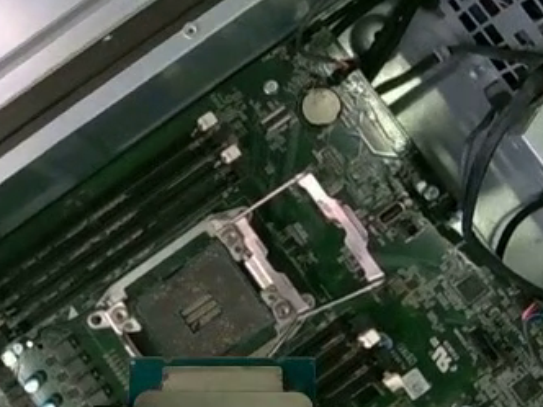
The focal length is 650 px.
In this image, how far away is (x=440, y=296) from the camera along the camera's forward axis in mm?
354

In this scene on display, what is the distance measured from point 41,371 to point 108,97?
0.19 metres

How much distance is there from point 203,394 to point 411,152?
231 mm

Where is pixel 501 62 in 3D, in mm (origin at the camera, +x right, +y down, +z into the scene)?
(121, -75, 359)

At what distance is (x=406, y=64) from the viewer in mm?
374

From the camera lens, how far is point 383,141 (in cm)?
35.3

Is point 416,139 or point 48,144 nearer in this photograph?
point 48,144

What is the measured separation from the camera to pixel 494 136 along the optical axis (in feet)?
0.96

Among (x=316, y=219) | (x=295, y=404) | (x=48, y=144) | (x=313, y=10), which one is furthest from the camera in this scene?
(x=316, y=219)

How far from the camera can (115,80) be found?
0.19 metres

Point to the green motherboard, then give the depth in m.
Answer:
[481, 335], 0.352 m

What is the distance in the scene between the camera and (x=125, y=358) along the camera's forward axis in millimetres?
331

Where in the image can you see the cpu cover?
[319, 228]

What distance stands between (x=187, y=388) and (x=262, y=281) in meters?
0.18

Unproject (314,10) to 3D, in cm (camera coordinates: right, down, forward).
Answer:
(2.1, -9.6, 32.4)

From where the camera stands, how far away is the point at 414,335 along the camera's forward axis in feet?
1.15

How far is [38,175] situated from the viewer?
26.7 centimetres

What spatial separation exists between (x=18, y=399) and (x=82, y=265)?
0.08m

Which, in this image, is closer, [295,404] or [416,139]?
[295,404]
